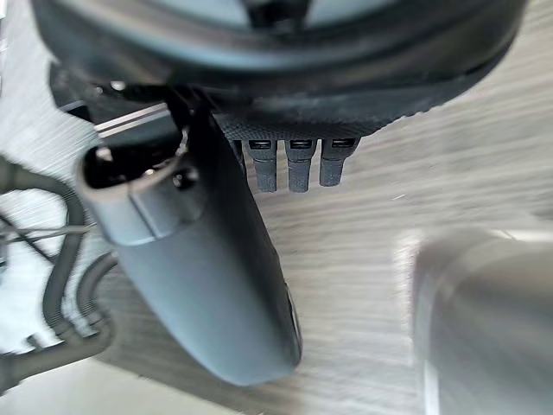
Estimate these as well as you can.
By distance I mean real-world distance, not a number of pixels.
As the crow flies, the spot at 223,373 to the spot at 437,56 is 9.6 cm.
Seen from the camera, the spot at 235,336 lies at a depth of 7.1 cm.
Given the spot at 288,400 and the spot at 223,373, the farther one from the lens is the spot at 288,400.
The scene depth at the spot at 370,147 is 60.8 cm.
As the crow flies, the spot at 347,343 to the spot at 235,336 is 66.6 cm.
The camera is separated from the spot at 316,326 by 67.8 cm.
Relative to the camera, the spot at 437,56 sits at a depth of 4.7 cm.
